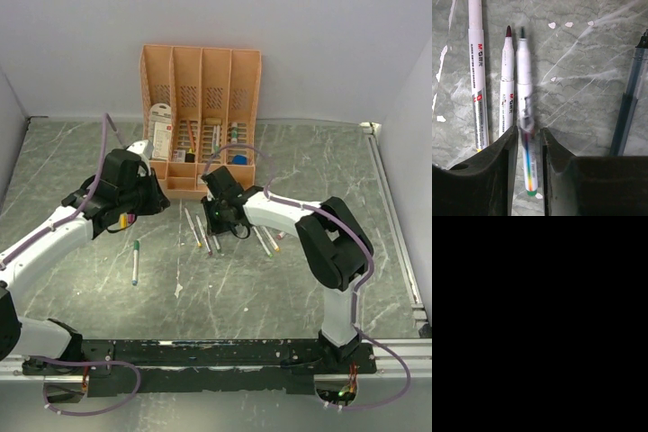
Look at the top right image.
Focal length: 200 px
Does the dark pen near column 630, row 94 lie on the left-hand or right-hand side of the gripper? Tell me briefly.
The answer is right.
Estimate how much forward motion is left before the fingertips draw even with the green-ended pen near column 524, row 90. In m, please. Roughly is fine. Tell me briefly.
Estimated 0.02 m.
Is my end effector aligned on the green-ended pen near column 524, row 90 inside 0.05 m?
Yes.
